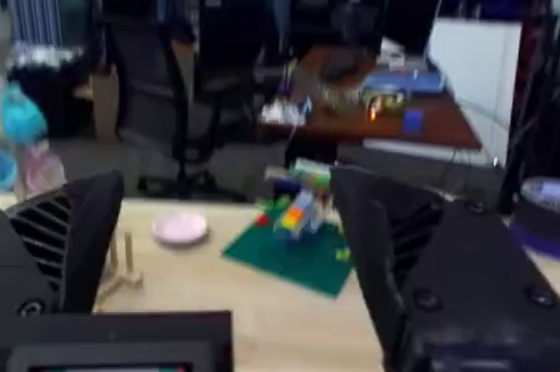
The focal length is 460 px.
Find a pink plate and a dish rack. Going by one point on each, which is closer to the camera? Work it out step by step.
Pink plate: at (181, 229), depth ≈ 65.7 cm
Dish rack: at (125, 265), depth ≈ 58.6 cm
Compare the depths: 58.6 < 65.7
Closer: dish rack
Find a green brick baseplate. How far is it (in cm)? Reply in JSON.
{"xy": [300, 250], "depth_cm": 62.1}
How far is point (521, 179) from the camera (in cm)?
237.1
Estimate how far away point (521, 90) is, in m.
3.080
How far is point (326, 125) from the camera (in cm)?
144.5
